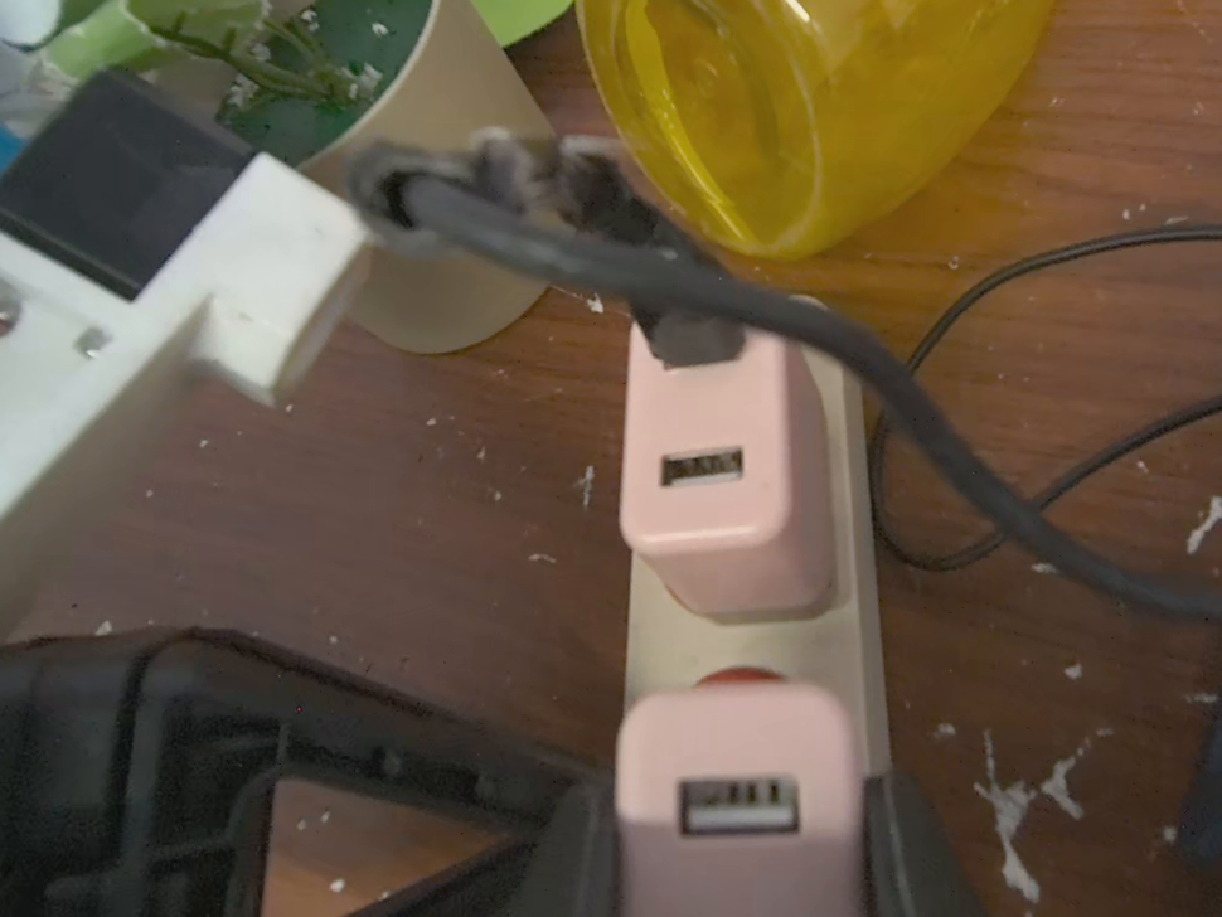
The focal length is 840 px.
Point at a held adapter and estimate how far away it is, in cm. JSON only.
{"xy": [732, 766], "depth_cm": 7.5}
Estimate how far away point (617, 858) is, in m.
0.07
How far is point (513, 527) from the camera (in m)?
0.22
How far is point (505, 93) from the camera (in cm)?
21.5
